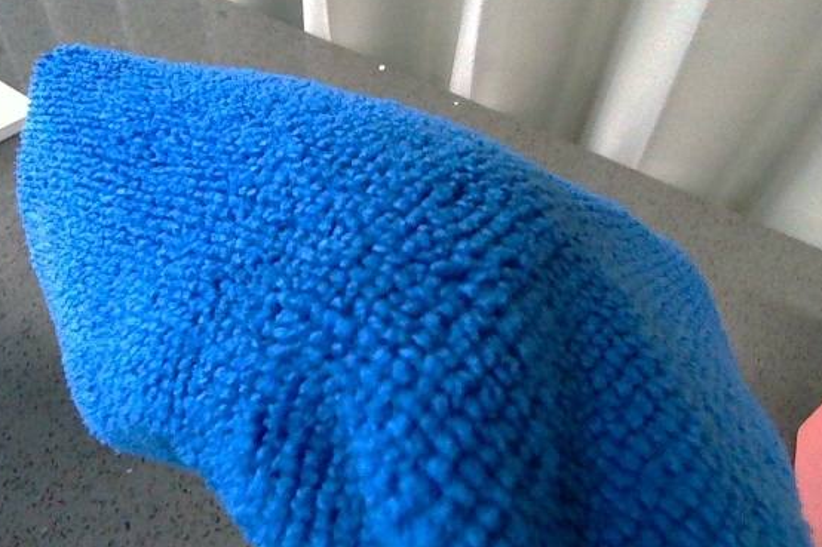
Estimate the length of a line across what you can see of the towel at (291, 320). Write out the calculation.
True size ≈ 10.4 cm
Endpoints: (52, 320), (720, 320)
Size in the image = 720 - 52 = 668 px
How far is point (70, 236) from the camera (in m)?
0.089
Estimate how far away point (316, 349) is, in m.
0.066
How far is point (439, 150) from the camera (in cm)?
7.9
